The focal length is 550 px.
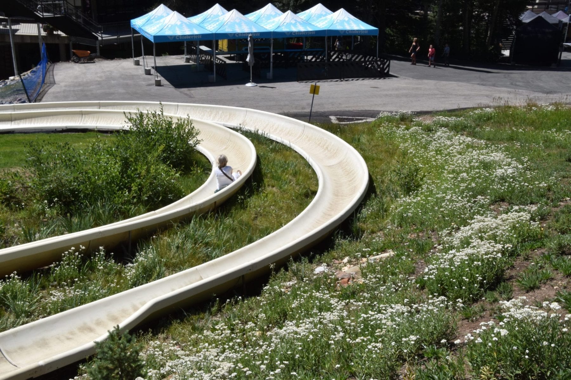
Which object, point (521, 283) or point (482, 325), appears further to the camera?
point (521, 283)

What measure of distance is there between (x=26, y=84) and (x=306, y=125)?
14.4 meters

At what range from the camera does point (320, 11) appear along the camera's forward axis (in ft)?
114

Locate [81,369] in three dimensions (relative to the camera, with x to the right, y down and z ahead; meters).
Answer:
(-2.16, 1.91, 5.84)

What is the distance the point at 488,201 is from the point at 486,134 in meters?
6.13

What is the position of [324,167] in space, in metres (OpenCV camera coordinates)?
(1.04, -0.58, 14.59)

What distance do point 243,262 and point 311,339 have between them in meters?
3.12

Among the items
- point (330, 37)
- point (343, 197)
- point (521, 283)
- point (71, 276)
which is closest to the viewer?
point (521, 283)

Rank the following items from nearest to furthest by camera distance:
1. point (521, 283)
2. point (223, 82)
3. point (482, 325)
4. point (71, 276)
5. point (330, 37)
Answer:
point (482, 325) → point (521, 283) → point (71, 276) → point (223, 82) → point (330, 37)

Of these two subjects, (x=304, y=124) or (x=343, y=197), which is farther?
(x=304, y=124)

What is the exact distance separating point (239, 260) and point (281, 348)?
3.23 meters

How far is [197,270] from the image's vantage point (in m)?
7.99

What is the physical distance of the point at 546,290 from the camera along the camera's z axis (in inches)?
235

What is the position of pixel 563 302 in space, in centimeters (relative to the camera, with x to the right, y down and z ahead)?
(274, 111, 543)

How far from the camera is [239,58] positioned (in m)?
37.6

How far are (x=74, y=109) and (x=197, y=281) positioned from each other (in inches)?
556

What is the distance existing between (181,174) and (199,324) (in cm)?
722

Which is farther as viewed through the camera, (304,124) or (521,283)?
(304,124)

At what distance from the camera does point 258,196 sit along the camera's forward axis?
1245 cm

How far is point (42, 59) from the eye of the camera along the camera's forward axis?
26.0 m

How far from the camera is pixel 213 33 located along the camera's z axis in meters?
27.5

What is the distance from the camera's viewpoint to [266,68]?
34.9 meters

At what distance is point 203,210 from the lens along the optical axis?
1084cm
